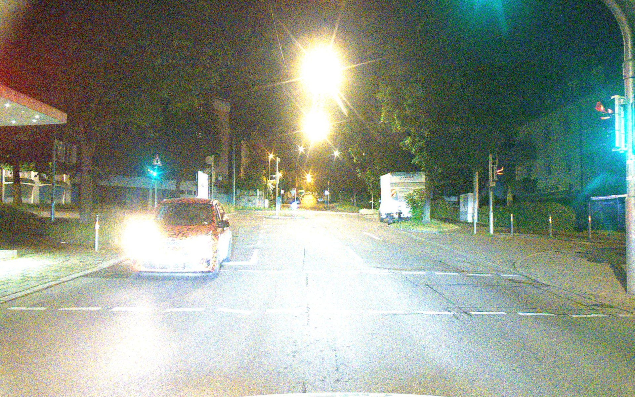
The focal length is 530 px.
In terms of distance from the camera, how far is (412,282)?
10090 millimetres

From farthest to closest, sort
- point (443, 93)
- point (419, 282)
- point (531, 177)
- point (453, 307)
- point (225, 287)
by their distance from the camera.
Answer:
point (531, 177)
point (443, 93)
point (419, 282)
point (225, 287)
point (453, 307)

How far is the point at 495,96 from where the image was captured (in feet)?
87.5

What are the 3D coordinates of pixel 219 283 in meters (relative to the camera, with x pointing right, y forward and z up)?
(-1.85, 9.58, -1.51)

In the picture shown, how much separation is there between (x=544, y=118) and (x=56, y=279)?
1600 inches

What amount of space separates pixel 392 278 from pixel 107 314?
17.9 ft

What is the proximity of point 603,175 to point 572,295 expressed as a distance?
2886 centimetres

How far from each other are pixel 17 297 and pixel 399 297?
19.1ft

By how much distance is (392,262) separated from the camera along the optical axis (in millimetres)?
13302

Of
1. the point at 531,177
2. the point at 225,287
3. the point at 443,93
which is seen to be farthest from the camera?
the point at 531,177

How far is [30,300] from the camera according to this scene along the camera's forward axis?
26.2ft

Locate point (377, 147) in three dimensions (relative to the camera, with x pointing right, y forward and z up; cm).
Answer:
(433, 4212, 360)

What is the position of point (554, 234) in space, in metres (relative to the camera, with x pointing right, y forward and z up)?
(10.17, 23.44, -1.61)

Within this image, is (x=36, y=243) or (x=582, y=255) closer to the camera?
(x=582, y=255)

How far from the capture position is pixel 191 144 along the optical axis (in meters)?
48.5

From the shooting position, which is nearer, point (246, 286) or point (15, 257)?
point (246, 286)

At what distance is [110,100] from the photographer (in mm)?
17120

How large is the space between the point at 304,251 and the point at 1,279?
7.99 meters

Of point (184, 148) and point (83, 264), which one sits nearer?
point (83, 264)

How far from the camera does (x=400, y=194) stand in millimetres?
31621

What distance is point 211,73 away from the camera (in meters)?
19.9

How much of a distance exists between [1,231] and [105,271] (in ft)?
36.3

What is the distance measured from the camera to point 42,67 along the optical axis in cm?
1510
